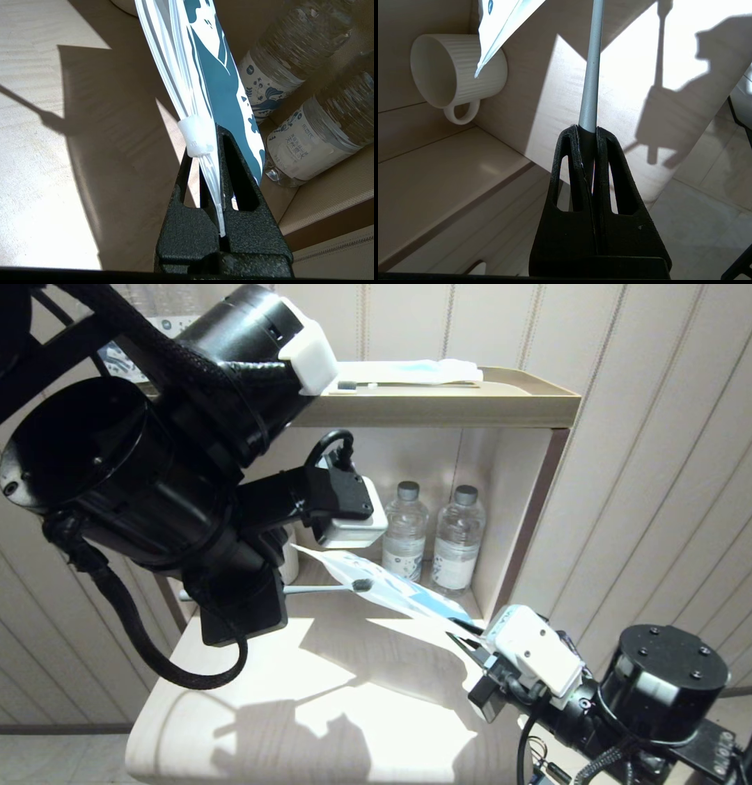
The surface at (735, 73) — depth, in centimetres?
Close to 24.9 centimetres.
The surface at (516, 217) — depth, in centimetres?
Close to 106.9 centimetres.
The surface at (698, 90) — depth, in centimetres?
Close to 26.3 centimetres.
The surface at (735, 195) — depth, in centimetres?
Close to 97.0 centimetres.
